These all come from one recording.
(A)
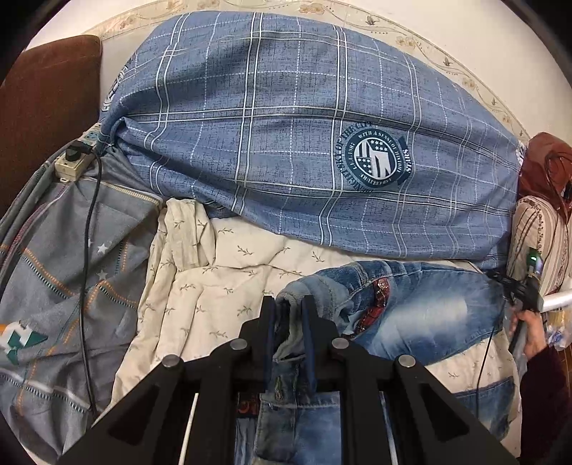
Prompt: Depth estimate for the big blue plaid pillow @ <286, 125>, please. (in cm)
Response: 33.7

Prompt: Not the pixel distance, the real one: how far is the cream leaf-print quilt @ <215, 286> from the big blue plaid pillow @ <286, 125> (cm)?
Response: 29.0

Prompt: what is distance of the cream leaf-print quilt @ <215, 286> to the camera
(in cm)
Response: 31.7

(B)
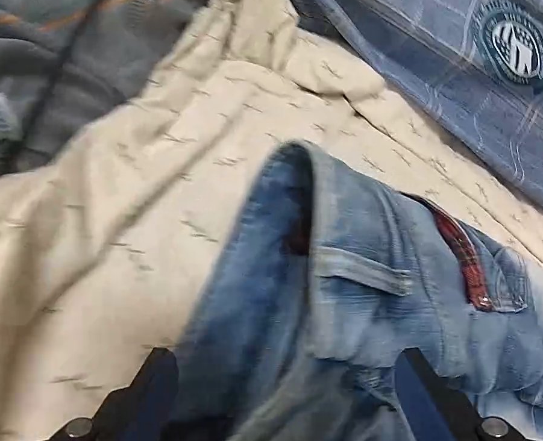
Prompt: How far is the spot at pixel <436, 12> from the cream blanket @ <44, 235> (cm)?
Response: 47.4

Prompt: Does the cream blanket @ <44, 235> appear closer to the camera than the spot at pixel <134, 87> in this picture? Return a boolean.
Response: True

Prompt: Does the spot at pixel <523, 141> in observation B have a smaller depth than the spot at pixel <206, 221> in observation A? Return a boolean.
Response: False

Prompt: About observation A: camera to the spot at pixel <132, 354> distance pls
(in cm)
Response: 20.4

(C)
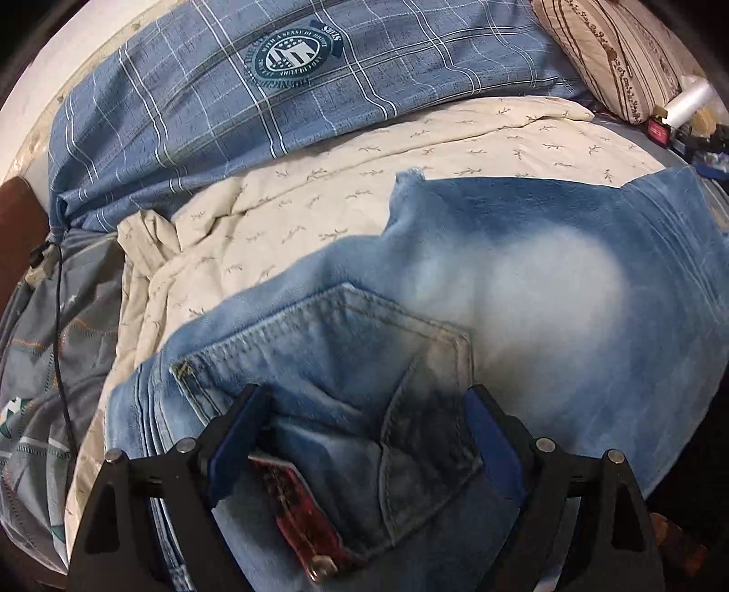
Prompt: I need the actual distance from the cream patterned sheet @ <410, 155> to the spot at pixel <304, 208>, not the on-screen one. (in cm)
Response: 13.4

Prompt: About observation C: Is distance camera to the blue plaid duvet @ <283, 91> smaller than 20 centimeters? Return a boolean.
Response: False

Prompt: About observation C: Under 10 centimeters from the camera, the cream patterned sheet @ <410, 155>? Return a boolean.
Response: False

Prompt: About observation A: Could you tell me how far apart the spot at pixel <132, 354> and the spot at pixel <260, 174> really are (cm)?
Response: 31.7

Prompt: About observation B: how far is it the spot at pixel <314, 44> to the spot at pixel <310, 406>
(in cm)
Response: 37.8

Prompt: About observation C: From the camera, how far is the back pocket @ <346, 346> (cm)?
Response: 11.0

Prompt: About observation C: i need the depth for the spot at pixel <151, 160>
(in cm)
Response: 26.8

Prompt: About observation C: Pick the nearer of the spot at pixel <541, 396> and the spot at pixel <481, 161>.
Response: spot at pixel <541, 396>

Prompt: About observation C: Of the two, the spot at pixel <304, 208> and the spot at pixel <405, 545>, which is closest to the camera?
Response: spot at pixel <405, 545>

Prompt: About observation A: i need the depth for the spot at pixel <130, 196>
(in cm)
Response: 28.8

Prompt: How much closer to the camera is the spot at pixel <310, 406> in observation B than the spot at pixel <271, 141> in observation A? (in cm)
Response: 18.7

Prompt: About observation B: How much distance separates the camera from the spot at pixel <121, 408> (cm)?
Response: 7.4

